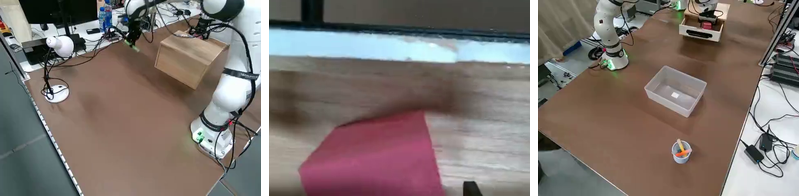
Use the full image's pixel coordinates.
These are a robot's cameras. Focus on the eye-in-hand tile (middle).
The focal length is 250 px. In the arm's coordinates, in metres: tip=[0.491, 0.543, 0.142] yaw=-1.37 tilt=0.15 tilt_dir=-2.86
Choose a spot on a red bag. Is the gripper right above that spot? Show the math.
Red bag: at (377, 186)
Spot straight below the gripper: (399, 184)
Error right in the image ≈ -0.008 m
Error up in the image ≈ 0.026 m
Image right, in the arm's axes = (cos(yaw), sin(yaw)) = (cos(-1.37), sin(-1.37)) = (0.199, -0.980)
Image up, in the arm's axes = (-sin(yaw), cos(yaw)) = (0.980, 0.199)
Move = error right * image right + error up * image up = -0.008 * (0.199, -0.980) + 0.026 * (0.980, 0.199) = (0.024, 0.013) m
New position = tip + move = (0.491, 0.543) + (0.024, 0.013) = (0.515, 0.556) m
Distance to move = sqrt(0.024^2 + 0.013^2) = 0.027 m
Lined up (within 0.02 m)? 0.027 >= 0.02, so no
